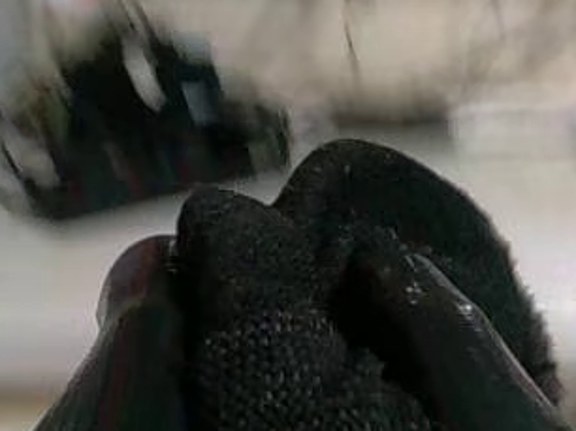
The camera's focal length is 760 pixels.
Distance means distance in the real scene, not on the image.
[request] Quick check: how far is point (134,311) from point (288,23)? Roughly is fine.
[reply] 79cm
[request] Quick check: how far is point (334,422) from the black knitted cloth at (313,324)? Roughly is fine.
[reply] 1cm
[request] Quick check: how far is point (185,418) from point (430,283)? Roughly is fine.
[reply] 3cm
